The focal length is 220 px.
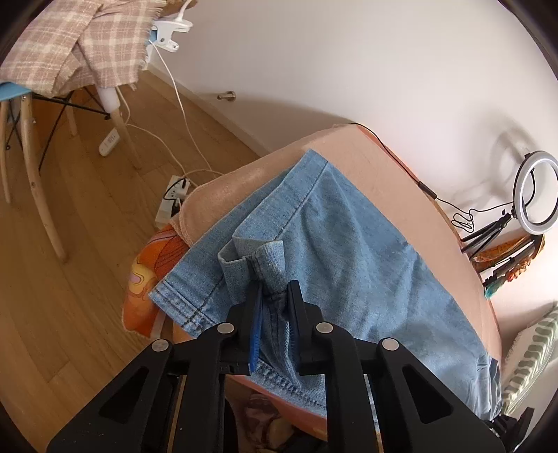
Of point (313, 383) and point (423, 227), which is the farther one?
point (423, 227)

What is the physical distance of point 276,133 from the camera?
73.9 centimetres

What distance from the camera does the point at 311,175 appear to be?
0.228 m

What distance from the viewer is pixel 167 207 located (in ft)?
1.500

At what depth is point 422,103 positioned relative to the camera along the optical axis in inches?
16.38

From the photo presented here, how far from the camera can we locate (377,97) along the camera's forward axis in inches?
19.01

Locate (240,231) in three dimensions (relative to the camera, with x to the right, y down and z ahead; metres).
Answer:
(-0.025, 0.000, 0.151)

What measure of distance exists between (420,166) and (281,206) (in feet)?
1.898

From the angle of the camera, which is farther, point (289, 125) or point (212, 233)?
point (289, 125)

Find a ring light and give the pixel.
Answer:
[537,192]

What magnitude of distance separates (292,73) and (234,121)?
1.089 feet

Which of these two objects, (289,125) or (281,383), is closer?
(281,383)

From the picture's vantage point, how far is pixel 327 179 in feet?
0.774

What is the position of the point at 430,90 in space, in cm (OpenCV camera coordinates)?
(42.9, -39.0, 37.8)

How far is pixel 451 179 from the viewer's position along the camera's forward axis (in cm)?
47.6

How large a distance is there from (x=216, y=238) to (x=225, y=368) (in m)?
0.096

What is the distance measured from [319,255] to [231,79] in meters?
0.840

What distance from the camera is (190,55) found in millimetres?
697
